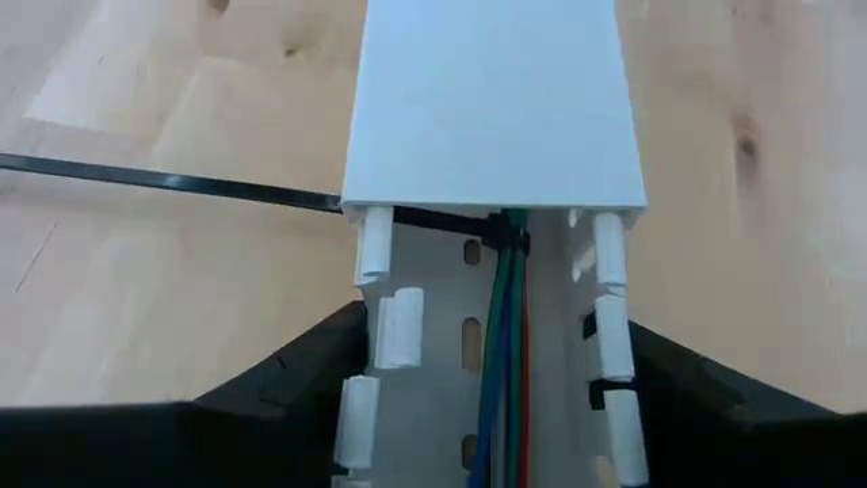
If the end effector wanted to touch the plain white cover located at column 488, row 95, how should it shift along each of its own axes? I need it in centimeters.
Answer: 0.0 cm right, 5.4 cm up and 0.4 cm back
